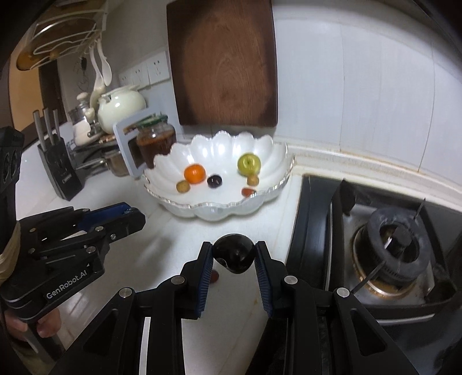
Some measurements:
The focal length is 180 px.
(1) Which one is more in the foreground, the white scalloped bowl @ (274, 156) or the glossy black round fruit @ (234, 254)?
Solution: That would be the glossy black round fruit.
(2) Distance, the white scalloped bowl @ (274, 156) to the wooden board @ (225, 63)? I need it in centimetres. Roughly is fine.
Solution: It's about 24 centimetres.
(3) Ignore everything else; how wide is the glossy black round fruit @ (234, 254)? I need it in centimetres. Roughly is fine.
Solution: Probably around 3 centimetres.
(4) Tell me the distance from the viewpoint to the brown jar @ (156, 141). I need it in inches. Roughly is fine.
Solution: About 14 inches from the camera.
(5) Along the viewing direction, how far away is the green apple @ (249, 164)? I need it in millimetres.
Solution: The green apple @ (249, 164) sits about 343 millimetres away.
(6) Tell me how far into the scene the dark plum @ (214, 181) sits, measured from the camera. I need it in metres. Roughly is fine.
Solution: Its depth is about 0.34 metres.
